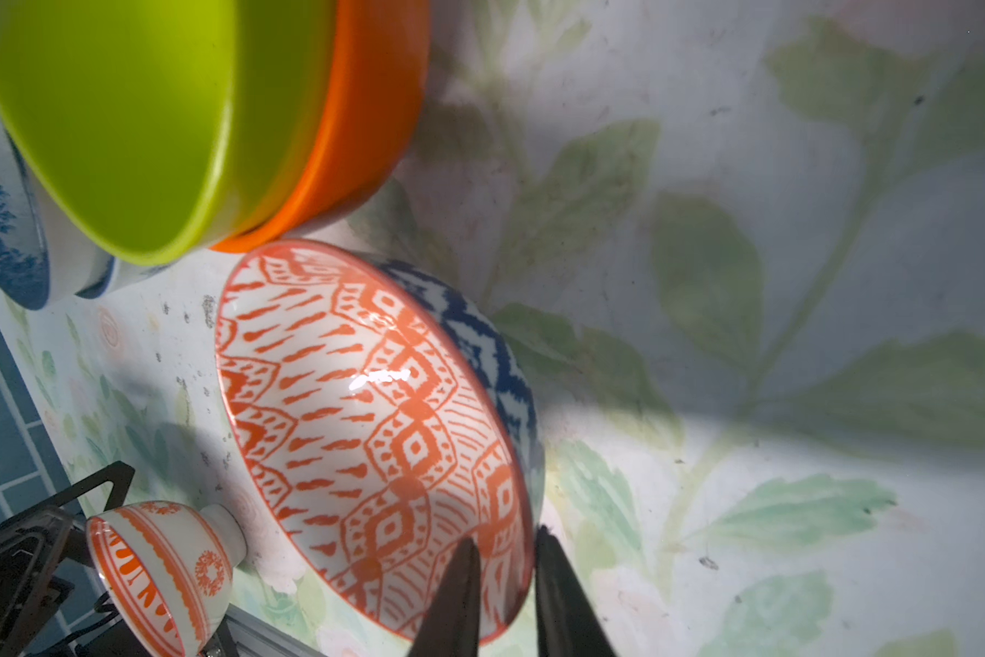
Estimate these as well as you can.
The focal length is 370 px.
- How far does the camera sit from the orange-white patterned bowl @ (166,553)?
- about 23.1 cm
- Compute the distance between the fingertips and the orange bowl @ (374,101).
- about 10.3 cm
- how far is the lime-green bowl @ (118,78) off the gripper centerline, left or right?
- left 9.6 cm
- how far forward must the claw go to be level with the lime-green bowl @ (118,78)
- about 4.7 cm
- how much to move the arm left or right and up or down so it lines up with the orange-white patterned bowl @ (166,553)
- left 20.9 cm, down 12.6 cm
